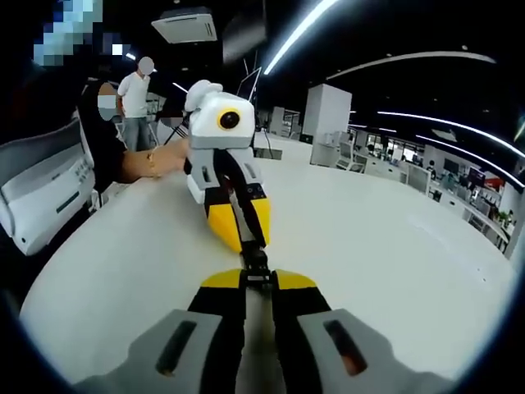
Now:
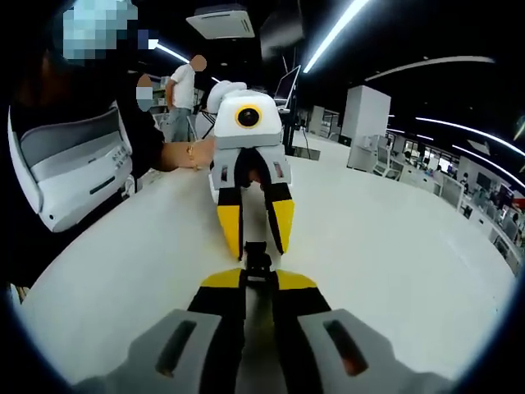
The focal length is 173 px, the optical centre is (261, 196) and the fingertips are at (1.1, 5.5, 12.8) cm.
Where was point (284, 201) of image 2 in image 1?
[260, 200]
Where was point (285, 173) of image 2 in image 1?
[257, 174]
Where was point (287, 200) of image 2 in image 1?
[263, 199]
